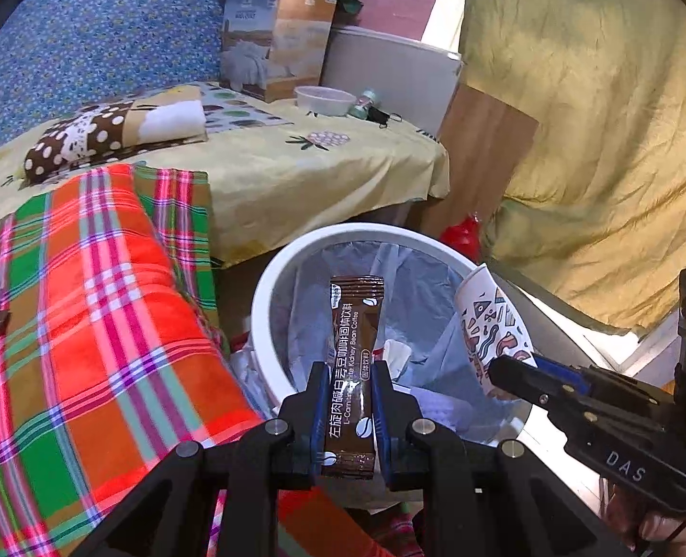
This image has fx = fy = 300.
Query: Which of these is closer to the viewer: point (x=140, y=453) or point (x=468, y=164)?
Result: point (x=140, y=453)
Query: Which of these is closer to the viewer: point (x=176, y=362) or point (x=487, y=418)?
Result: point (x=176, y=362)
Query: Which of these is closer to the viewer: point (x=521, y=428) or point (x=300, y=121)?
Result: point (x=521, y=428)
Query: does point (x=481, y=225) exceed 200cm in distance from the camera
Answer yes or no.
Result: no
Query: Now find how far point (x=481, y=225) is from point (x=468, y=164).
Result: about 22.0cm
Query: Between point (x=176, y=362) and point (x=487, y=418), how far is it?
Result: about 22.5cm
